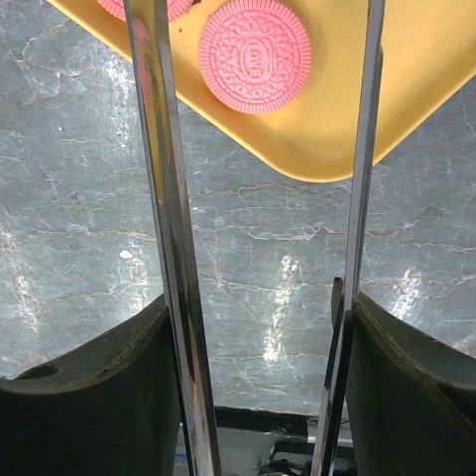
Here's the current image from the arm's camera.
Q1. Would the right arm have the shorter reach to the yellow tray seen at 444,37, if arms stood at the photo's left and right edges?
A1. yes

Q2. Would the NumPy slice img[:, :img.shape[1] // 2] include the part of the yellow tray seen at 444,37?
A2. no

